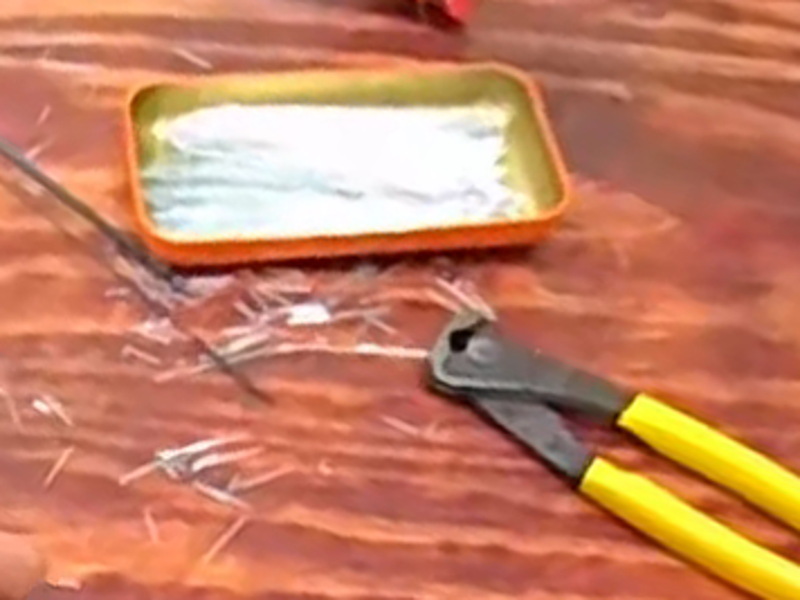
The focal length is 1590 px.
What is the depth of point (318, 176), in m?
0.533
